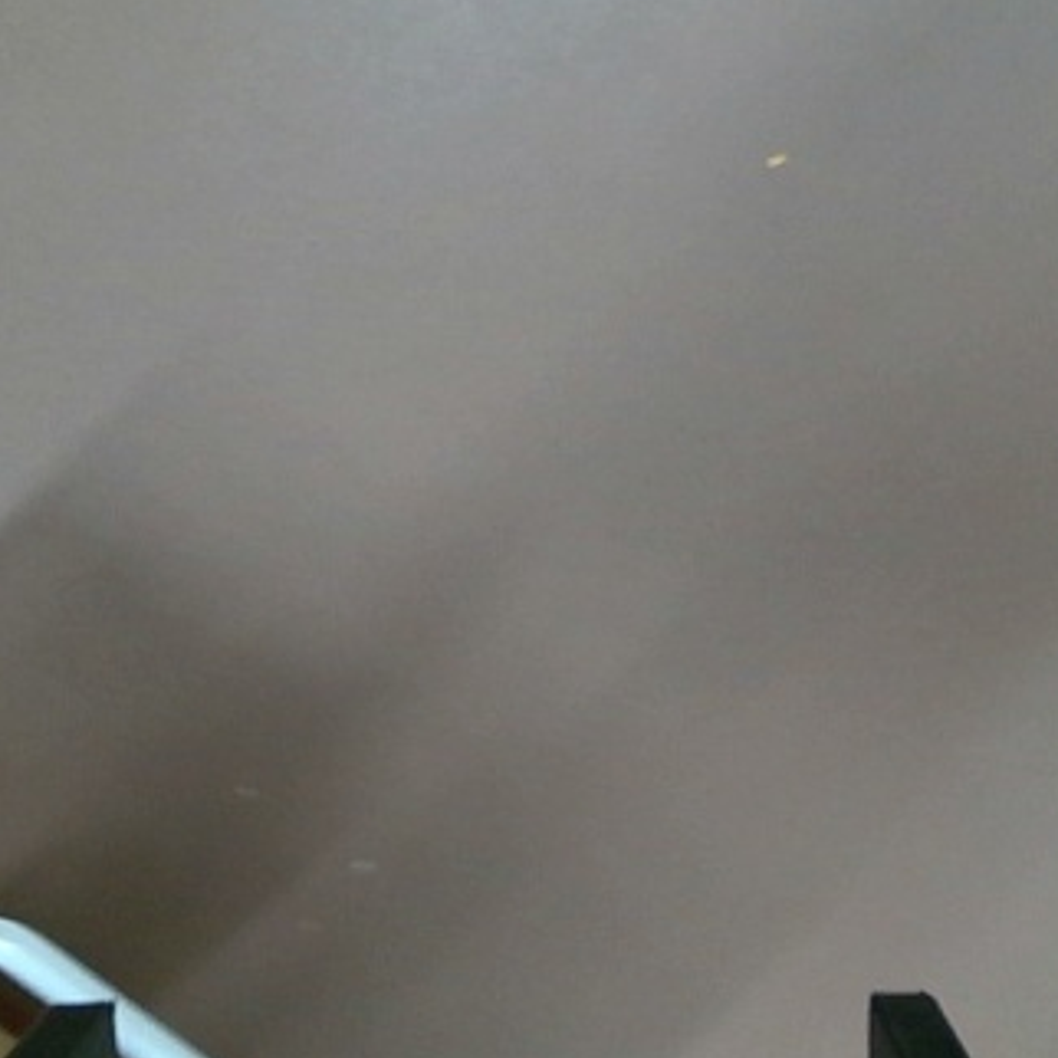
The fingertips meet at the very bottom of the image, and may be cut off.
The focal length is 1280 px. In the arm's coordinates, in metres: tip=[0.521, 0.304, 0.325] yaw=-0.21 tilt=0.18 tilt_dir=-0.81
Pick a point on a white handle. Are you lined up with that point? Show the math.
White handle: at (31, 961)
Going straight down, the gripper lands at: (414, 528)
Error right in the image ≈ -0.109 m
Error up in the image ≈ -0.082 m
Image right, in the arm's axes = (cos(yaw), sin(yaw)) = (cos(-0.21), sin(-0.21)) = (0.978, -0.208)
Image up, in the arm's axes = (-sin(yaw), cos(yaw)) = (0.208, 0.978)
Move = error right × image right + error up × image up = -0.109 × (0.978, -0.208) + (-0.082) × (0.208, 0.978) = (-0.124, -0.058) m
New position = tip + move = (0.521, 0.304) + (-0.124, -0.058) = (0.397, 0.246) m
Length of the move = √((-0.124)² + (-0.058)²) = 0.137 m
Lined up (within 0.02 m)? 0.137 ≥ 0.02, so no
